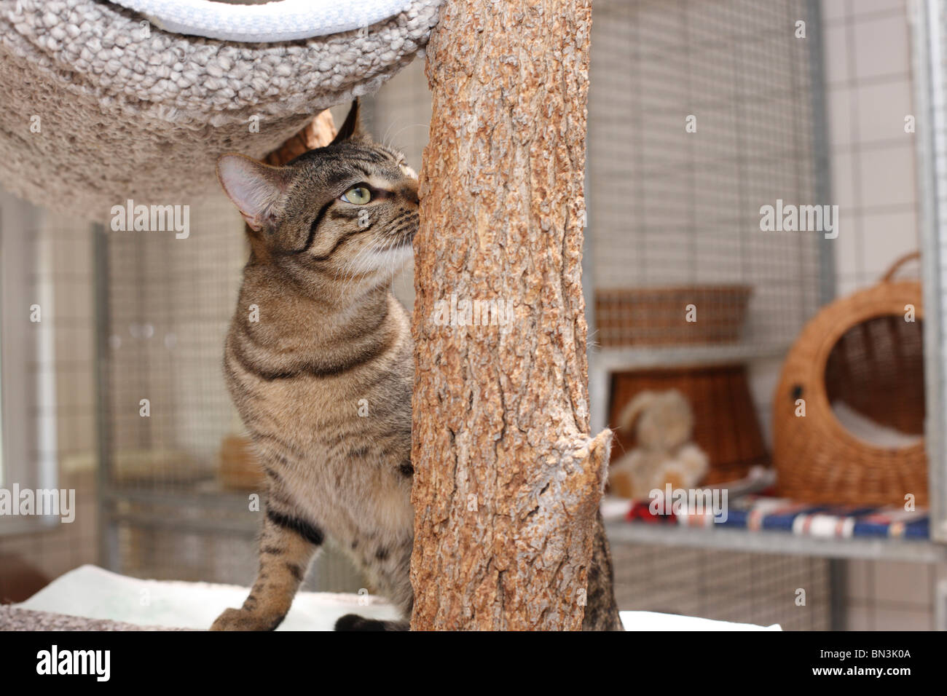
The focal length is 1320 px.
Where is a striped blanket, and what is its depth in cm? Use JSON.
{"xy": [798, 518], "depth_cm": 231.6}
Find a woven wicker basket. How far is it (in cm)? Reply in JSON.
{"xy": [867, 387], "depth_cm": 263.9}
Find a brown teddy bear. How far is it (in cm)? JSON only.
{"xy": [658, 447], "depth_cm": 255.3}
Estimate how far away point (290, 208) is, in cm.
168.9
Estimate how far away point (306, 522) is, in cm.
178.5
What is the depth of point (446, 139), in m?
1.535
